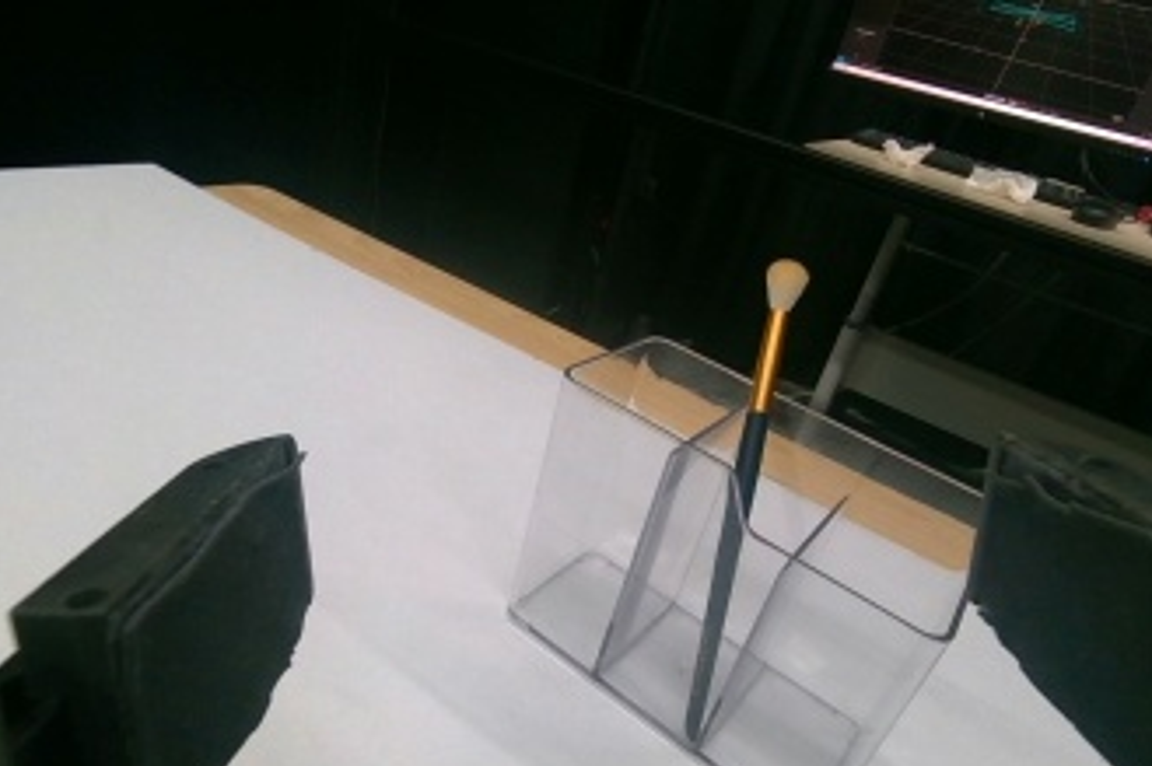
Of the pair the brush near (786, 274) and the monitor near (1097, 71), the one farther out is the monitor.
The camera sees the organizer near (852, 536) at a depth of twenty-six centimetres.
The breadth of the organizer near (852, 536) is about thirteen centimetres.
